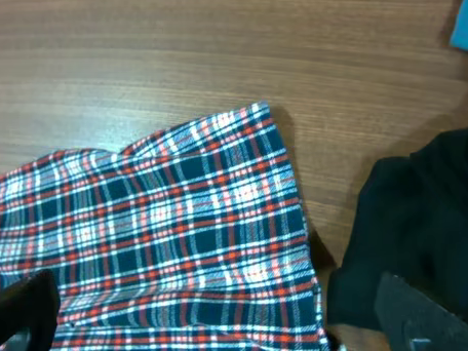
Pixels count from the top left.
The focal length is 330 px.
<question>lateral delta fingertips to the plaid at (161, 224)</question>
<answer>Should be 0.064 meters to the left.</answer>
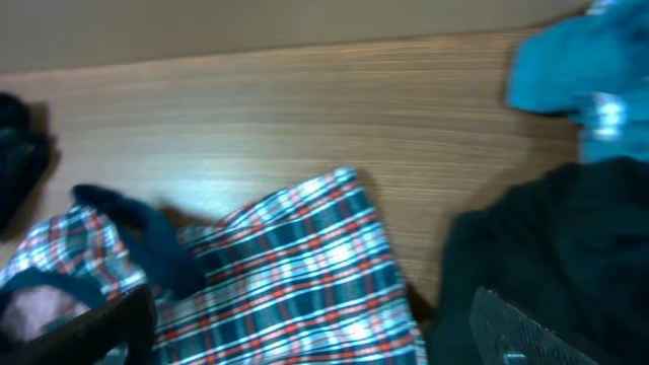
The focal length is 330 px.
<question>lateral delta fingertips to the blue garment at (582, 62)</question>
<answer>Should be 0.225 meters to the right.</answer>
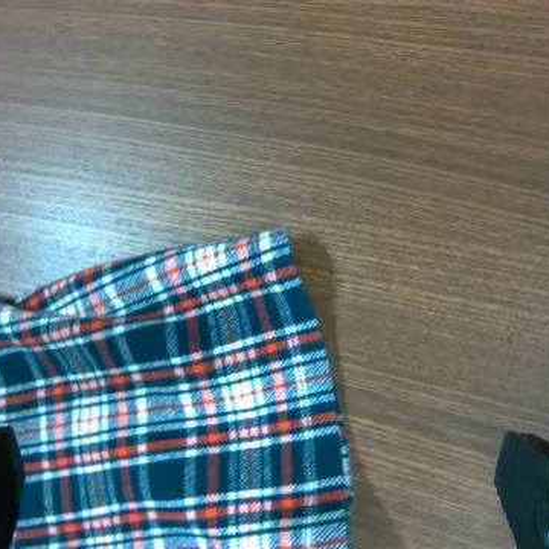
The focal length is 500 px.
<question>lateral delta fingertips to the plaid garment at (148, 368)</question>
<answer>Should be 0.064 meters to the left.</answer>
